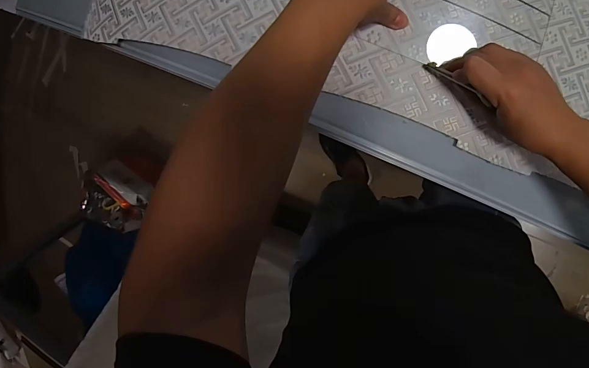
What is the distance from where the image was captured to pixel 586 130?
0.916 feet

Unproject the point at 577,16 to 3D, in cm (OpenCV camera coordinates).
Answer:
(32.2, -21.0, 32.3)

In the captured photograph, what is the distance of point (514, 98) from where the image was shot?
0.933ft

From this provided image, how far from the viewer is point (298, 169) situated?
1515 mm

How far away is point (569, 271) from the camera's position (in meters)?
1.31

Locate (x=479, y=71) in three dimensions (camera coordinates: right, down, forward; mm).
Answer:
(159, -102, 294)

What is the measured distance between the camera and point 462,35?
4.700 feet

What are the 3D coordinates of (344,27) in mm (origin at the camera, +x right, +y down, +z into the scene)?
(32, -117, 262)

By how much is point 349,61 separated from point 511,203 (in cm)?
26.8

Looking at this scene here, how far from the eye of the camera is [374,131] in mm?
442

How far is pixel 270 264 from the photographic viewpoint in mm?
1272

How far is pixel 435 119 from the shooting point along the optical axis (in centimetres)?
40.3

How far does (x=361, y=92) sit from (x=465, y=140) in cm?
13.4

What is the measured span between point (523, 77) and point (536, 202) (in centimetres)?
20.1

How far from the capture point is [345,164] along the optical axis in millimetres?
1312
